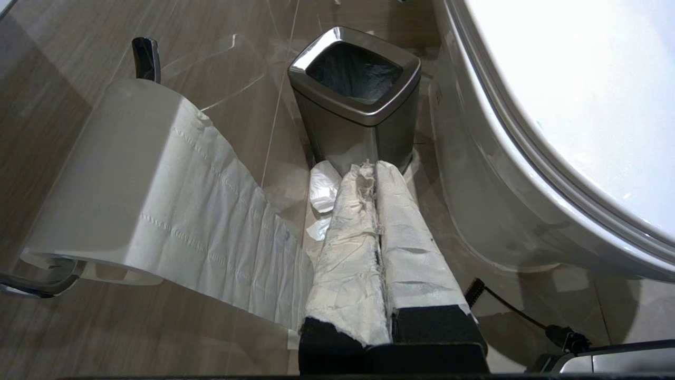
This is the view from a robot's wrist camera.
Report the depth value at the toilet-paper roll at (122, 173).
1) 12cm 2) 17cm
2

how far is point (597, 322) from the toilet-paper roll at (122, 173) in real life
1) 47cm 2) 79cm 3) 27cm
2

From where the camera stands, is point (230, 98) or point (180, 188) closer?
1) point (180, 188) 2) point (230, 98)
1

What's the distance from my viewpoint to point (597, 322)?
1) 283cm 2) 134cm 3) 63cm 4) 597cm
3

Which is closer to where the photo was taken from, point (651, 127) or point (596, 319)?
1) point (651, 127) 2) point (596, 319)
1

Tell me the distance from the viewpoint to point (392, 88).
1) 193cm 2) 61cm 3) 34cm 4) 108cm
2

